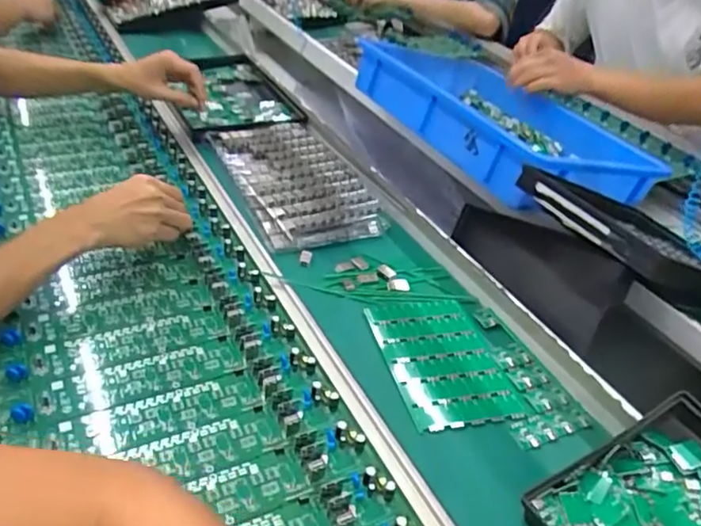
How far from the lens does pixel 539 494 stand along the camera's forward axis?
18.74 inches

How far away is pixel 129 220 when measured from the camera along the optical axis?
63.8 cm

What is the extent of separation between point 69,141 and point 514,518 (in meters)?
0.834

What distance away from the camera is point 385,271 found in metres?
0.726

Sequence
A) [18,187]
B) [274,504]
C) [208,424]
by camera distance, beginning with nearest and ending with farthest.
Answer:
[274,504]
[208,424]
[18,187]

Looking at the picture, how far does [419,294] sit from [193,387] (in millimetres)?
283

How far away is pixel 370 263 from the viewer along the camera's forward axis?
74.4 cm

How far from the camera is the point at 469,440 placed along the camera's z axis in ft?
1.790

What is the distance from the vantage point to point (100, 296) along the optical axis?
64.6cm

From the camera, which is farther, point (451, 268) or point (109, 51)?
point (109, 51)

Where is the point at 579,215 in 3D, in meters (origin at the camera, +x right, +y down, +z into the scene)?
(0.240, -0.050, 0.645)

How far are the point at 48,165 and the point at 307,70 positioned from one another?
2.782 feet

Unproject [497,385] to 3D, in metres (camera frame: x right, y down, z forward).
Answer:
(0.144, 0.121, 0.600)

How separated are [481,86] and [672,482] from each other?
2.861 feet

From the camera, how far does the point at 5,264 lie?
55.7cm

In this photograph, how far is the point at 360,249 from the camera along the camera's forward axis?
30.07 inches

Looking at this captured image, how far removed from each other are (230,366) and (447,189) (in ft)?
2.201

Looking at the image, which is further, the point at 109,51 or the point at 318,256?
the point at 109,51

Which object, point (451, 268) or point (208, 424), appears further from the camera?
point (451, 268)

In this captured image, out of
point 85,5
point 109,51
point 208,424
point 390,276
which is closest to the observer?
point 208,424

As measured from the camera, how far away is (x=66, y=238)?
60.4 cm

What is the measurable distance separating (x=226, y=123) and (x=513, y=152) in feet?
1.597

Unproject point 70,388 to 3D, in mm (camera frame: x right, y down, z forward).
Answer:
(-257, 116, 537)
